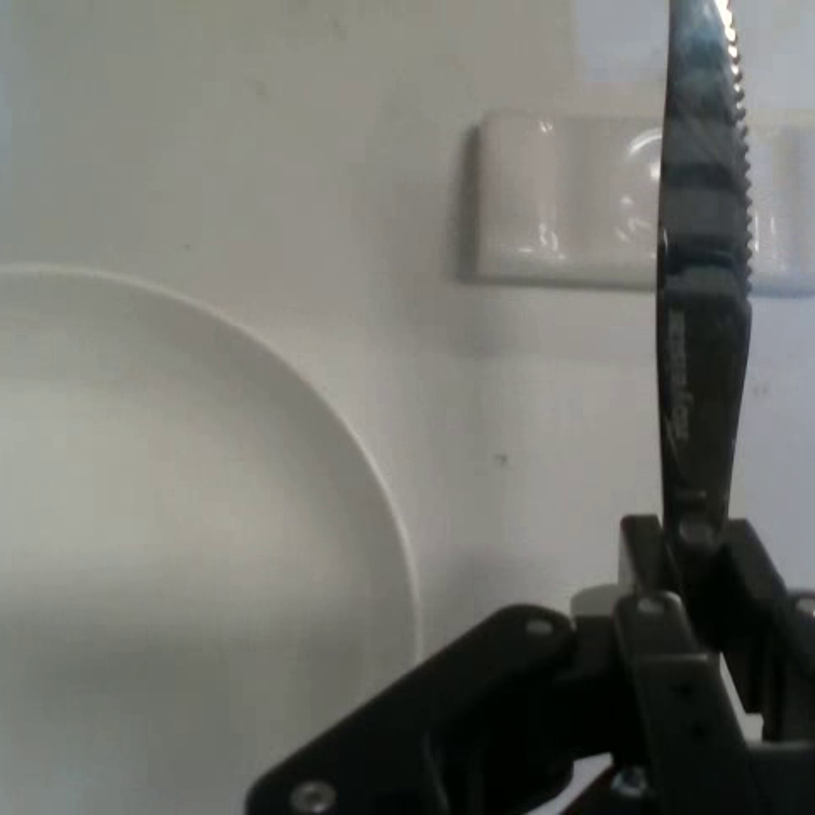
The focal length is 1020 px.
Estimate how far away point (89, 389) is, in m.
0.26
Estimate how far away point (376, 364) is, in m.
0.27
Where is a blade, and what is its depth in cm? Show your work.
Pixel: (702, 279)
Endpoints: (657, 266), (747, 266)
Size in the image = 747 - 657 = 90 px
Real size: about 1.5 cm
Distance from the camera = focal length * real size / size in the image = 1020 * 1.5 / 90 = 17.0 cm
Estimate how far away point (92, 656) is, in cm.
26.2
